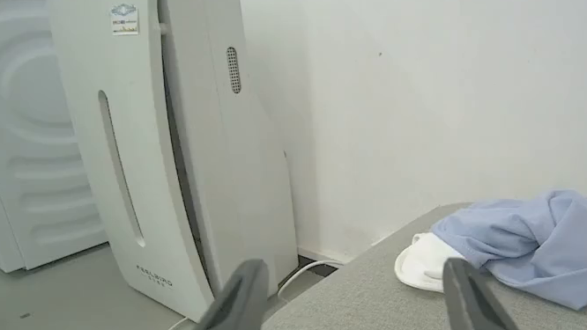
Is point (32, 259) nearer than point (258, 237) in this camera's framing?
No

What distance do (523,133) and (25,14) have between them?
123.5 cm

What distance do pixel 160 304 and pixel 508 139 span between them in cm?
93.2

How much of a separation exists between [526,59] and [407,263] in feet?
1.543

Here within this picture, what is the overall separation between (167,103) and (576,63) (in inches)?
27.68

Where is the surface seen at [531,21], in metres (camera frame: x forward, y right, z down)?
(0.676, 0.384, -0.237)

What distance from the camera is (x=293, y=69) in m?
1.085

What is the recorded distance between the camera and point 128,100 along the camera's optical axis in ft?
2.838

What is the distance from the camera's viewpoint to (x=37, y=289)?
1317mm

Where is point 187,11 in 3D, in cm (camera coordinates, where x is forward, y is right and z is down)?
(80.3, -17.6, -25.9)

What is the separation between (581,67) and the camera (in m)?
0.637

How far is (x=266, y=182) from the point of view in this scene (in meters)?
1.045

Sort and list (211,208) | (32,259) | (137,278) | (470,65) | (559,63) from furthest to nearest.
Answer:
(32,259), (137,278), (211,208), (470,65), (559,63)

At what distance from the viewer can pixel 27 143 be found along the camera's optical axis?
1300 mm

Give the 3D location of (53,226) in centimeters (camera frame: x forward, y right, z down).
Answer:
(138.0, -69.4, 18.5)

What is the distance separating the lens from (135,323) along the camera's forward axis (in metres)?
1.092

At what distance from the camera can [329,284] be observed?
1.561 feet

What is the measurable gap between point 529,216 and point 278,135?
2.502ft

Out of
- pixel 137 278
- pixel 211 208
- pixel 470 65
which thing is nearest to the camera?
pixel 470 65

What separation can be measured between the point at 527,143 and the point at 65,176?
125.2 centimetres

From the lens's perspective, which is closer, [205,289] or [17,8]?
[205,289]

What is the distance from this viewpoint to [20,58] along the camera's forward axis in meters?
1.254

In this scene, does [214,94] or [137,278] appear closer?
[214,94]
